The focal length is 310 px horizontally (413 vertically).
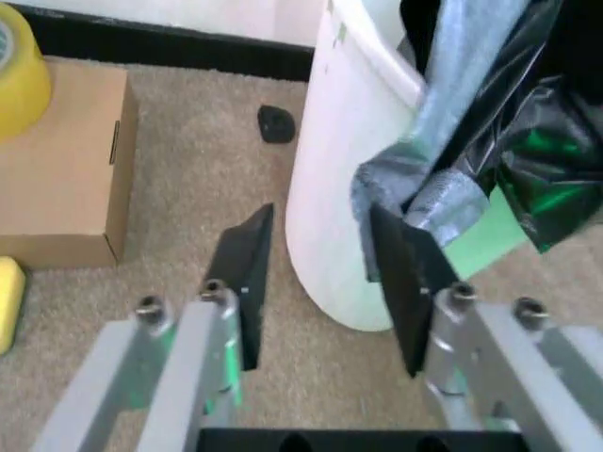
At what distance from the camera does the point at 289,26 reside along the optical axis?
47.5cm

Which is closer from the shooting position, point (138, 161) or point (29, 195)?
point (29, 195)

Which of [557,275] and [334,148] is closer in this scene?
[334,148]

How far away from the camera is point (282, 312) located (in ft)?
1.21

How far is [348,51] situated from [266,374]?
26.2 cm

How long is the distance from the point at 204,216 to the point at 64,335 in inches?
6.83

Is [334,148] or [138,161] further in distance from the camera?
[138,161]

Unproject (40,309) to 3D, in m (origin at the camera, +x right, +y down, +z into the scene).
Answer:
(-0.267, 0.061, 0.307)

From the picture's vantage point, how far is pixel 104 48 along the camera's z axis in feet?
1.44

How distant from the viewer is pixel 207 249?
0.38m

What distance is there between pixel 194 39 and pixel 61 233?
0.28 m

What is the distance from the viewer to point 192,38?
0.46 m

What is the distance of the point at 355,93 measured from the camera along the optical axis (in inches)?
7.56

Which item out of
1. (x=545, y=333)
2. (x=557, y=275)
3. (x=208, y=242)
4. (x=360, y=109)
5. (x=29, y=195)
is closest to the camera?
(x=545, y=333)

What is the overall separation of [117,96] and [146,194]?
0.305 ft

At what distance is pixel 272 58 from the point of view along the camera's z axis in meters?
0.50

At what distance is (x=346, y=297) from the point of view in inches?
12.87

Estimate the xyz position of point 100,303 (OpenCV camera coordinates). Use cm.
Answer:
(-21.6, 6.0, 32.4)

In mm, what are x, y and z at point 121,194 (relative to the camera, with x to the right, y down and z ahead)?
(-207, -30, 348)

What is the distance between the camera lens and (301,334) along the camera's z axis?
0.36 m

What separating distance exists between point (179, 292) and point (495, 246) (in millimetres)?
313

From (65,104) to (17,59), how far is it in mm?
48

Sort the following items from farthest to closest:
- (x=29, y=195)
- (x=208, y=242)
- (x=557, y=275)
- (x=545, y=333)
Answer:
(x=557, y=275)
(x=208, y=242)
(x=29, y=195)
(x=545, y=333)
